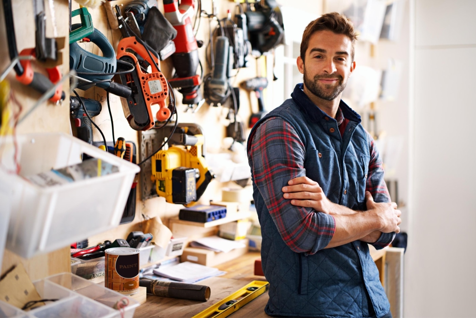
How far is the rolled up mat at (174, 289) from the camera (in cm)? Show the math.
Edges: (139, 285), (210, 294)
True span parallel to the image plane ≈ 26.8 cm
Apparent span = √((210 − 139)² + (294 − 285)²) = 72 px
Focal length ≈ 430 px
Distance from the camera = focal length × true span / apparent span = 430 × 26.8 / 72 = 160.1 cm
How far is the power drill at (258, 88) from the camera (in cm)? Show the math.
Edges: (243, 81), (253, 126)
True span parallel to the image plane ≈ 27.2 cm
Apparent span = √((253 − 243)² + (126 − 81)²) = 46 px
Distance from the camera = focal length × true span / apparent span = 430 × 27.2 / 46 = 254.3 cm
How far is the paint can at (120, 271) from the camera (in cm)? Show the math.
Edges: (122, 247), (122, 293)
True span parallel to the image plane ≈ 15.2 cm
Apparent span = 293 − 247 = 46 px
Distance from the camera = focal length × true span / apparent span = 430 × 15.2 / 46 = 142.1 cm
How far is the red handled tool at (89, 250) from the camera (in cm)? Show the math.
Edges: (72, 257), (111, 242)
True span parallel to the image plane ≈ 14.8 cm
Apparent span = √((111 − 72)² + (257 − 242)²) = 42 px
Distance from the camera = focal length × true span / apparent span = 430 × 14.8 / 42 = 151.5 cm
